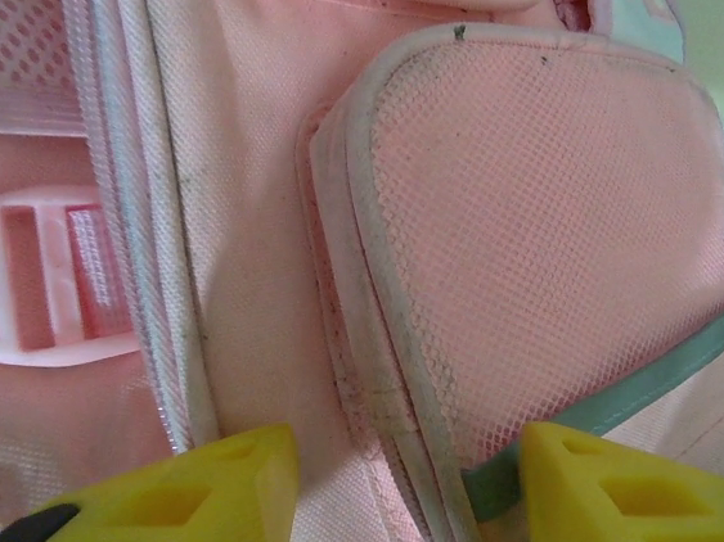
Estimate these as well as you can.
If the robot turned its wrist camera as little as possible so that the pocket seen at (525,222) just slipped out of view, would it turn left or right? left
Pushing the pocket from its right side in the image, would it travel toward the middle or the edge of the photo? the middle
